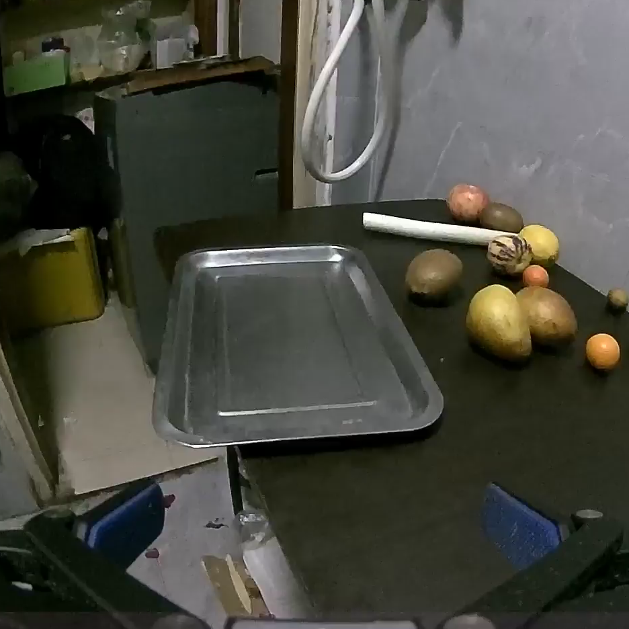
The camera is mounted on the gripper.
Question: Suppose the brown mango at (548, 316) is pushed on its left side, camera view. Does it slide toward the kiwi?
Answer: no

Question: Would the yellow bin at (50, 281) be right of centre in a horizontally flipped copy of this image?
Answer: yes

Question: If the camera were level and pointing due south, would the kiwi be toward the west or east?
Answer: west

